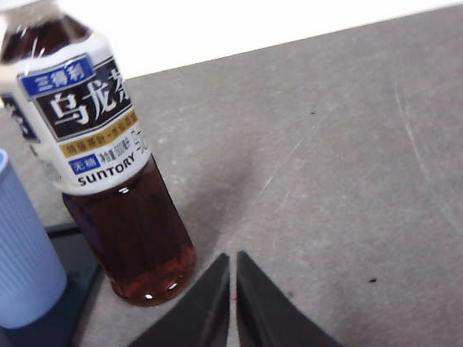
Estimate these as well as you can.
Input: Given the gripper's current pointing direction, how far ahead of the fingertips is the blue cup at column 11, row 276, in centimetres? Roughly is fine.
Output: Estimated 10 centimetres.
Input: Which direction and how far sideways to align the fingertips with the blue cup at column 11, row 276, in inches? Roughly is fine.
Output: About 6 inches to the left.
